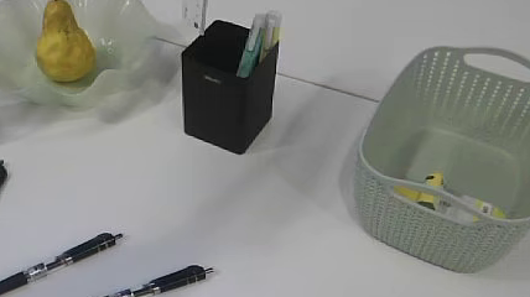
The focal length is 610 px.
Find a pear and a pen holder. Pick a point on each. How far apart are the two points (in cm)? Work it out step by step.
Pear: pixel (65, 51), depth ≈ 68.9 cm
Pen holder: pixel (227, 107), depth ≈ 60.3 cm
Offset across the image ≈ 19.5 cm
Depth offset = 68.9 − 60.3 = 8.6 cm
Total distance = √(offset across the image² + depth offset²) = √(19.5² + 8.6²) = 21.3 cm
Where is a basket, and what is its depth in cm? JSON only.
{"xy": [494, 131], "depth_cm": 62.7}
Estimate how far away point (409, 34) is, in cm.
77.5
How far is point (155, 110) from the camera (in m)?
0.70
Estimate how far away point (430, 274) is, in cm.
53.7
